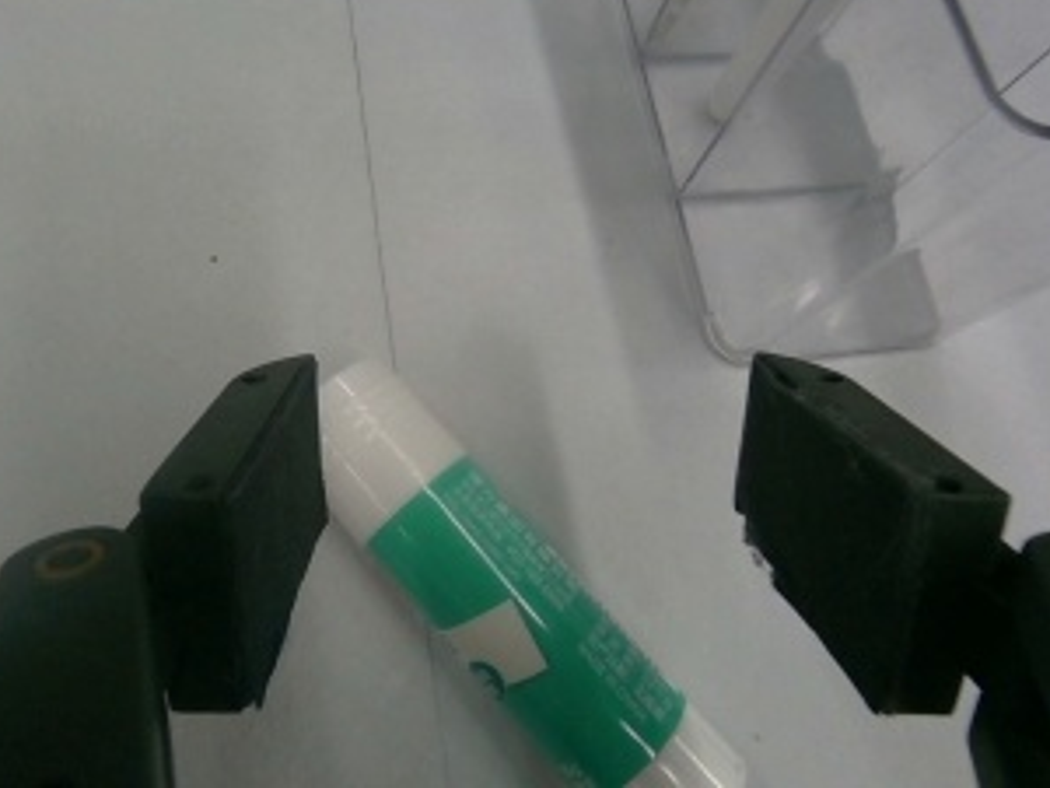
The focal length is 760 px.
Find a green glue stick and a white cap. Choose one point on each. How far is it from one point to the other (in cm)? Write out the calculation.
Green glue stick: at (544, 649), depth ≈ 12.4 cm
White cap: at (390, 446), depth ≈ 13.2 cm
Offset across the image ≈ 4.1 cm
Depth offset = 13.2 - 12.4 = 0.8 cm
Straight-line distance = √(offset across the image² + depth offset²) = √(4.1² + 0.8²) = 4.2 cm
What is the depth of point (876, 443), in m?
0.076
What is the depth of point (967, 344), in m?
0.178
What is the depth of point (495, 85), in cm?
18.8
